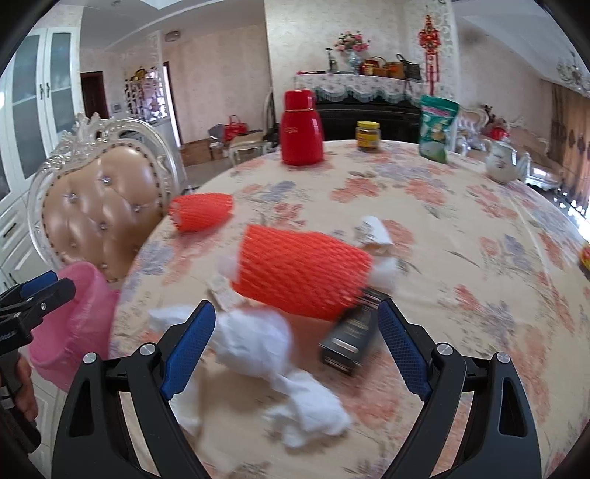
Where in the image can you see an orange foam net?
(302, 269)

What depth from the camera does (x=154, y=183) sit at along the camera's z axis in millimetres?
545

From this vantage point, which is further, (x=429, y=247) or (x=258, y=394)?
(x=429, y=247)

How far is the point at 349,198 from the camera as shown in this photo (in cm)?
47.3

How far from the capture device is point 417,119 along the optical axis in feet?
6.706

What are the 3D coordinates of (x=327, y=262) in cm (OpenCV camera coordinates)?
(2.6, 1.6, 18.9)

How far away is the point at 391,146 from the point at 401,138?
1.843m

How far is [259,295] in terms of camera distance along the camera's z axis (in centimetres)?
18.4

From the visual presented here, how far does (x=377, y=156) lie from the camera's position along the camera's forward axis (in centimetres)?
70.5

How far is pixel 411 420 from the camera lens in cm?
13.9

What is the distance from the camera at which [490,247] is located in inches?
12.15

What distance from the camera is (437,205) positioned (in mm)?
432

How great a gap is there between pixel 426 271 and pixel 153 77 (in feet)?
12.096

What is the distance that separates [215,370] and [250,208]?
13.32 inches

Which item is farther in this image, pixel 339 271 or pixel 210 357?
pixel 210 357

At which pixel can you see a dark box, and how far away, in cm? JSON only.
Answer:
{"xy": [350, 339], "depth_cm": 18.2}

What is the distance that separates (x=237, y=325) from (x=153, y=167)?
0.586 metres

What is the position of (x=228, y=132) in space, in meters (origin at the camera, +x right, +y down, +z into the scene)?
(-1.142, -1.865, 3.396)
